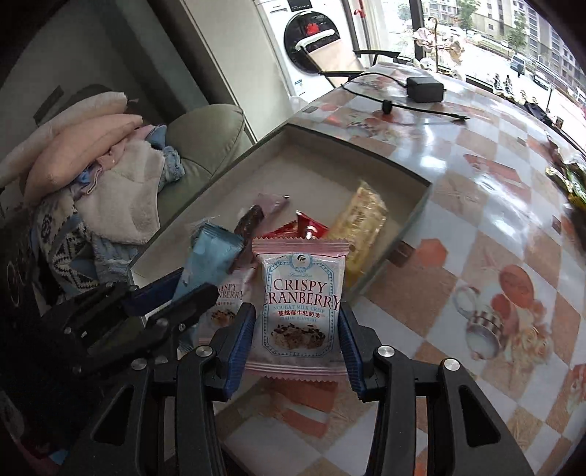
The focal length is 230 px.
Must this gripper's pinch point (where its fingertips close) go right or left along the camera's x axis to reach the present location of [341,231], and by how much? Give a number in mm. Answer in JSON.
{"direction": "right", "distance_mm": 33}

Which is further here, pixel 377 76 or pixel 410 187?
pixel 377 76

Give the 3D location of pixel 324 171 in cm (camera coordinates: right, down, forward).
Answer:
(3.5, -9.3, 25.4)

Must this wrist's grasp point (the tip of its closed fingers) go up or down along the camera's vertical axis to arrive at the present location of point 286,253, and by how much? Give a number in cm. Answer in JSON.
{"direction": "up", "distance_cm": 3.4}

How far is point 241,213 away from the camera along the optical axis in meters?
0.256

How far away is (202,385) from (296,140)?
291 millimetres

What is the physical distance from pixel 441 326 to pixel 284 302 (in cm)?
13.5

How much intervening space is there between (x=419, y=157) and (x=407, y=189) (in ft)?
0.259

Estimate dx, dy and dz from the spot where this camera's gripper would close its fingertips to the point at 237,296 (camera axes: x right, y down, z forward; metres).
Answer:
(-0.049, 0.002, 0.050)

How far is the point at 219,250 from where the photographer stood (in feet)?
0.527

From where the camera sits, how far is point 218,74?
637 mm

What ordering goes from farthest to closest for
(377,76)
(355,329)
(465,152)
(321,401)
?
(377,76) → (465,152) → (321,401) → (355,329)

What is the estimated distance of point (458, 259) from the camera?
16.7cm

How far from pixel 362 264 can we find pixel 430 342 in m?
0.089

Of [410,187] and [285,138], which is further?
[285,138]

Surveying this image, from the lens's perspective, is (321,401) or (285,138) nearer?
(321,401)

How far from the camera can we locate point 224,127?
1.831 feet

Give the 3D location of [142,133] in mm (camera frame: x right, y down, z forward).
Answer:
(-530, -405, 574)

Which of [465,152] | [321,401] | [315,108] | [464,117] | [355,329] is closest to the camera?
[355,329]

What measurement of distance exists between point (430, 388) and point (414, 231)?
0.161m

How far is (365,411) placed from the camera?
0.135m

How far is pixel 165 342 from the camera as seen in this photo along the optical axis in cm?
10.0

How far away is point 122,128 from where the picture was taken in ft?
1.507

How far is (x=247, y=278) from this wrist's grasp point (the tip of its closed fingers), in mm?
74

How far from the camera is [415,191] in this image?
0.188 m

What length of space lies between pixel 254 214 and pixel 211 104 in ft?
3.020

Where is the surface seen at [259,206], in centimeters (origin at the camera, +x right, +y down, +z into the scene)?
(-3.4, -4.2, 21.1)
